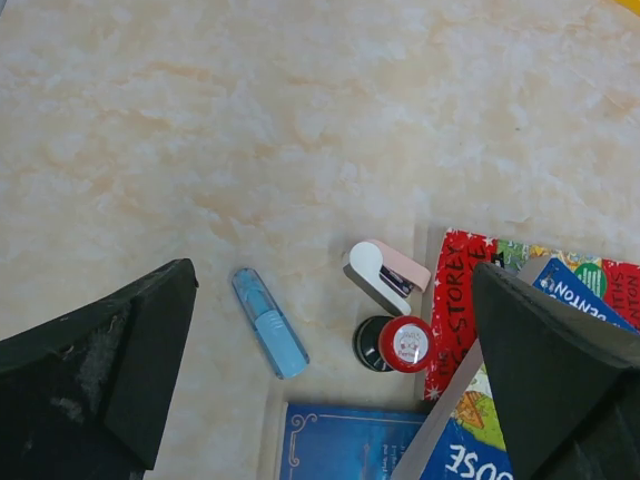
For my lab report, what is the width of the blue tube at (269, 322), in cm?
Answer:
2.5
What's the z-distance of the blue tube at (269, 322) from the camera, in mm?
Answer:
345
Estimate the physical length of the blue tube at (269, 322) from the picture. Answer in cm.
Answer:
8.6
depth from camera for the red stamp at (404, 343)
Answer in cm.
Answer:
29.8
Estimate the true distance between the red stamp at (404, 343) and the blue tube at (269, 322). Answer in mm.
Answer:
101
